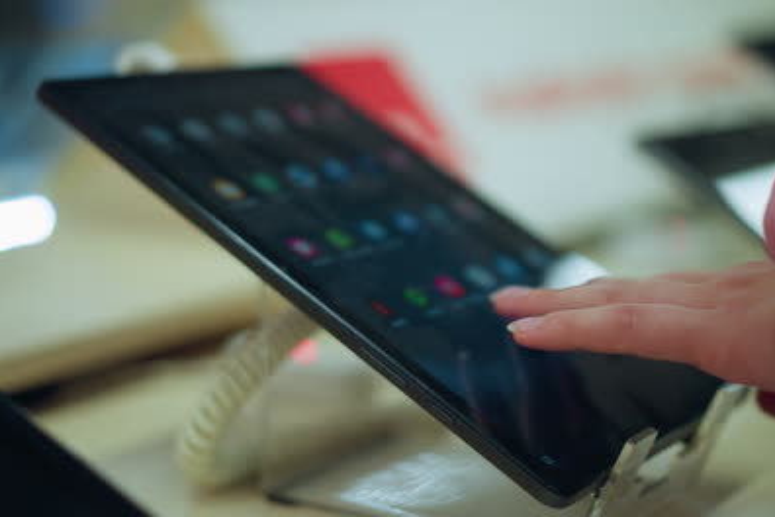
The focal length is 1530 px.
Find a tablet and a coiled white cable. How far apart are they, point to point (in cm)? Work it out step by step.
Tablet: pixel (386, 261), depth ≈ 53.6 cm
Coiled white cable: pixel (229, 400), depth ≈ 52.7 cm
Difference in the image plane ≈ 7.2 cm
Depth difference = 53.6 − 52.7 = 0.9 cm
Straight-line distance = √(difference in the image plane² + depth difference²) = √(7.2² + 0.9²) = 7.3 cm
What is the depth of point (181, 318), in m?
0.680
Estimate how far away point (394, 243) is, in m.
0.551
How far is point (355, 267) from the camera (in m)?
0.522
